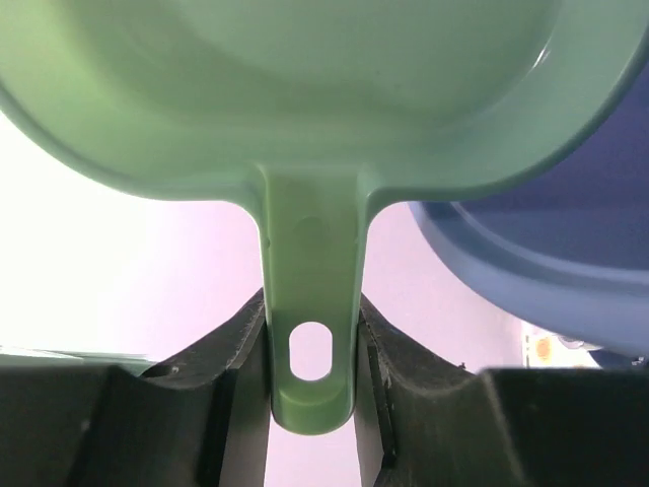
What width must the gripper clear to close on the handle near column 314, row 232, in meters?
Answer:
0.025 meters
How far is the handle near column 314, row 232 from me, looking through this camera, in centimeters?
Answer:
9.9 centimeters
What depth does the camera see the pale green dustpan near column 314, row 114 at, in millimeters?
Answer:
108 millimeters
